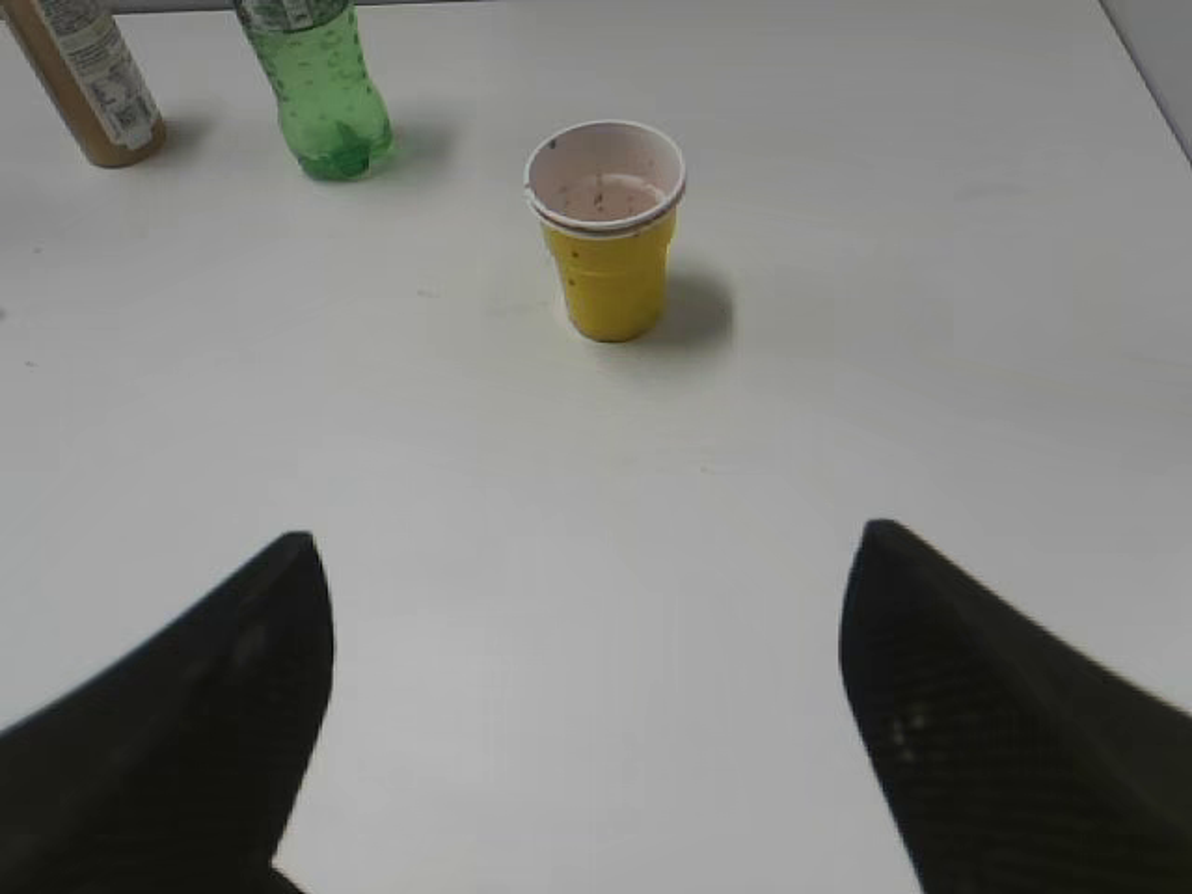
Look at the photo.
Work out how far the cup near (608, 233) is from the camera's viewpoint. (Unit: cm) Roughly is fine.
37 centimetres
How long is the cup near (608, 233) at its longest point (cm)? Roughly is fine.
10 centimetres
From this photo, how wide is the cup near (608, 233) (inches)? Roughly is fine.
2 inches
